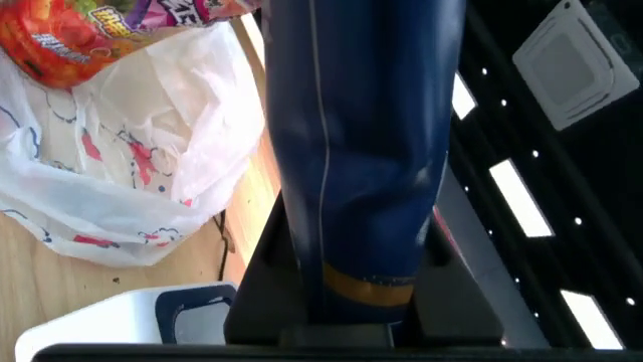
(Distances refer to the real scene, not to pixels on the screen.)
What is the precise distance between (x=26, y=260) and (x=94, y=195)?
4.8 cm

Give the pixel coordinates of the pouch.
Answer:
(362,151)

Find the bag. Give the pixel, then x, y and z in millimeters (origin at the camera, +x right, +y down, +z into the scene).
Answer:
(151,171), at (-176, -11, 348)

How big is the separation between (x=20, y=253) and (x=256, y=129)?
241 mm

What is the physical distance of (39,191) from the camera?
17.3cm

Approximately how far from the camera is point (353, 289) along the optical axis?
0.210 ft

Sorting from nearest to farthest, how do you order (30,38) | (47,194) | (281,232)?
1. (281,232)
2. (47,194)
3. (30,38)

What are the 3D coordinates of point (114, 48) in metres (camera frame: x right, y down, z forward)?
(-0.151, -0.100, 0.242)

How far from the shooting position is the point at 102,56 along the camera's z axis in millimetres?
243

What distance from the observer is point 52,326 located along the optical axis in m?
0.147

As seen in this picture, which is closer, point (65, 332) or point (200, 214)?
point (65, 332)

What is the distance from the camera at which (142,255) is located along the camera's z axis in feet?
0.778

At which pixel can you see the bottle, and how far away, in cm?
(90, 30), 22.5 cm

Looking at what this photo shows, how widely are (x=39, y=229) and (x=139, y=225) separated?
6.3 centimetres

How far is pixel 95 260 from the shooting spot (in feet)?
0.678

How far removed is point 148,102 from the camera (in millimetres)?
373

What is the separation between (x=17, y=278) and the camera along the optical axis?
0.161m

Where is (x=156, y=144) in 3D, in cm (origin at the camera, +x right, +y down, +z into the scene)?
(-18.4, -4.3, 37.4)

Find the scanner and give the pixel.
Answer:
[131,312]

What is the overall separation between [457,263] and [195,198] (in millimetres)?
293

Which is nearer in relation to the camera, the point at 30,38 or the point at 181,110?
the point at 30,38
